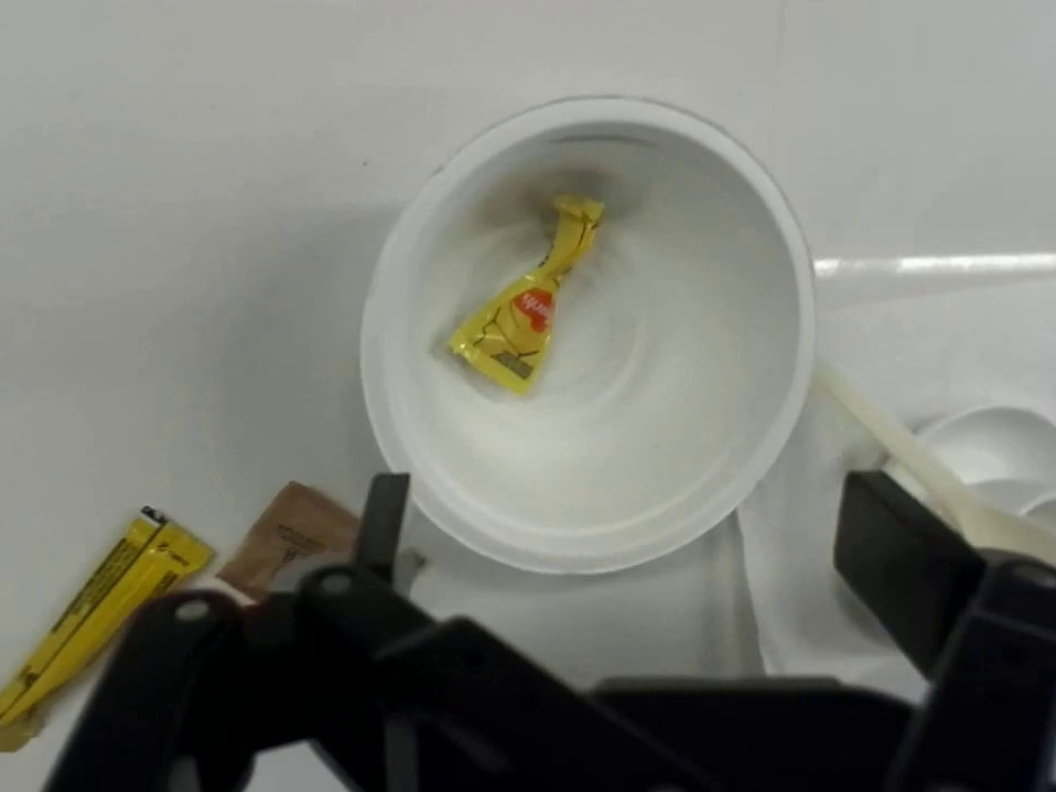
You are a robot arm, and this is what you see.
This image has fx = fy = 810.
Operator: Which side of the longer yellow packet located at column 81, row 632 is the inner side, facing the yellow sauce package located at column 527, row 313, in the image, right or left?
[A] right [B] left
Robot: A
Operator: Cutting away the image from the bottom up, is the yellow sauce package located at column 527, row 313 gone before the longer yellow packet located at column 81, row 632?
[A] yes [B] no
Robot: B
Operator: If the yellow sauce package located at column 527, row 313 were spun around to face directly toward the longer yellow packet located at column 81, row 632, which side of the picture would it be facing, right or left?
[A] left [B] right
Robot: A
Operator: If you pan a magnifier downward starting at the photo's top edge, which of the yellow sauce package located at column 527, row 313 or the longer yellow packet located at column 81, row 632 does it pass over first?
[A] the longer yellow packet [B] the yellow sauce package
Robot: B
